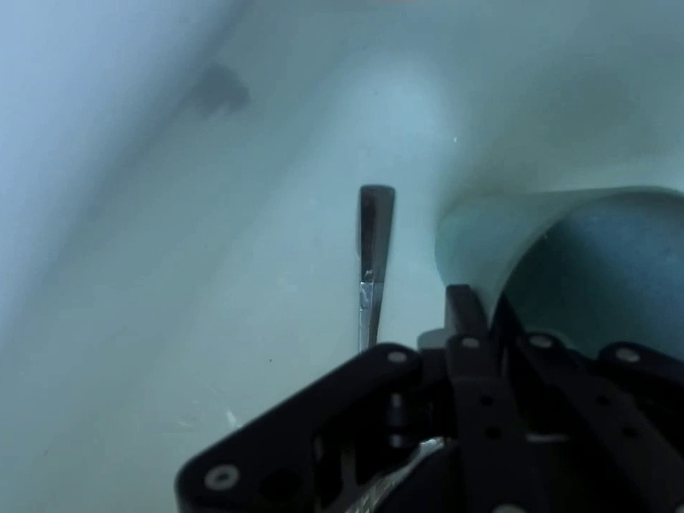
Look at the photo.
the surface at <363, 120> depth from viewpoint (centimeters) = 26
dist the surface at <635, 82> to the cutlery handle located at <377, 235> (centimeters) = 16
depth of the cutlery handle located at <377, 235> (centimeters) = 27
